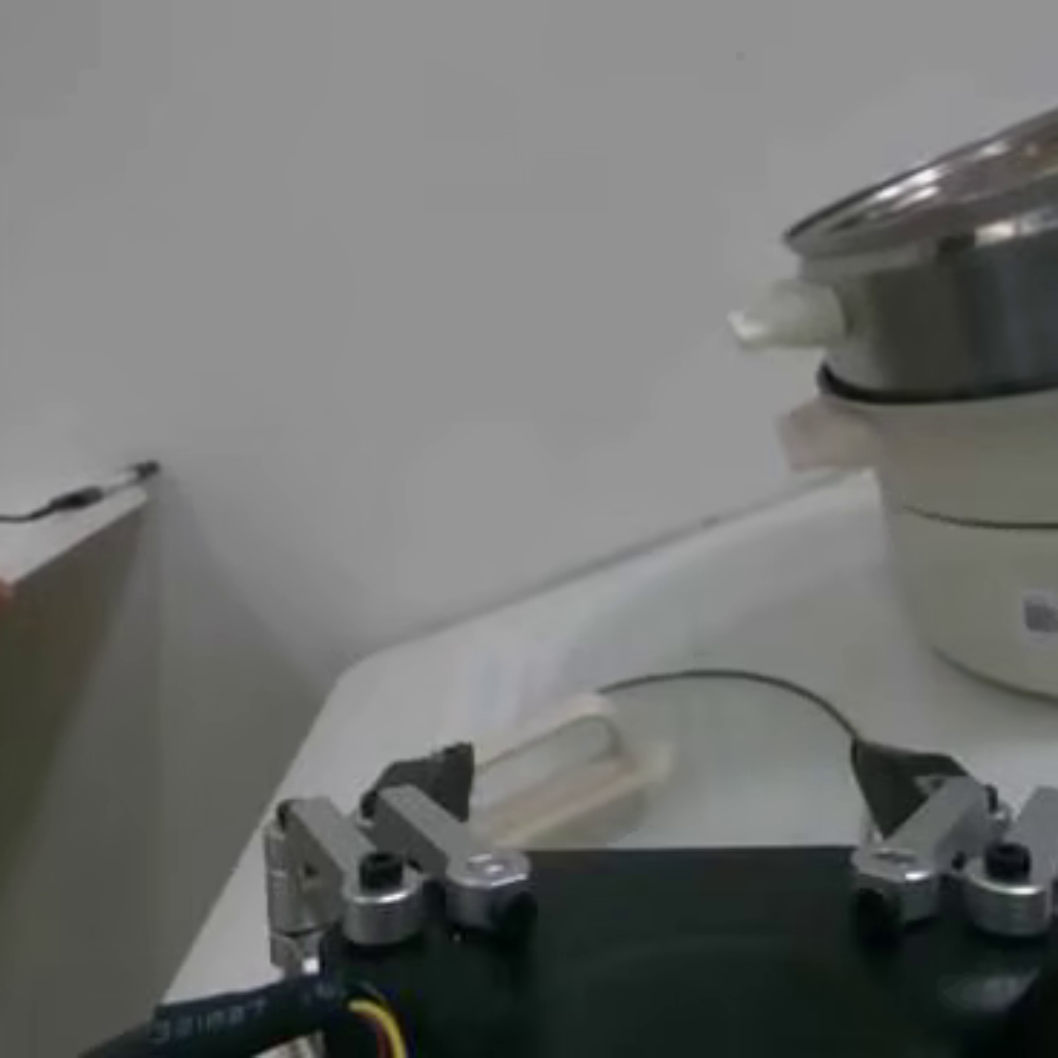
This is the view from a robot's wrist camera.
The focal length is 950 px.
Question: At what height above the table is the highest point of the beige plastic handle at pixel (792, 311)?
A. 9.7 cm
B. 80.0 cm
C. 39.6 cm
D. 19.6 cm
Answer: D. 19.6 cm

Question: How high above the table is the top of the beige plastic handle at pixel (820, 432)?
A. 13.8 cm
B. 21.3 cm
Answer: A. 13.8 cm

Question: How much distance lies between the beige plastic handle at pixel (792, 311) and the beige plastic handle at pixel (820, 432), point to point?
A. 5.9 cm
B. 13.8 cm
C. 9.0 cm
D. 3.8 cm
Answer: A. 5.9 cm

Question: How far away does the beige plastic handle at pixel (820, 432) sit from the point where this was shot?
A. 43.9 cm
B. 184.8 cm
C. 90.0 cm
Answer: A. 43.9 cm

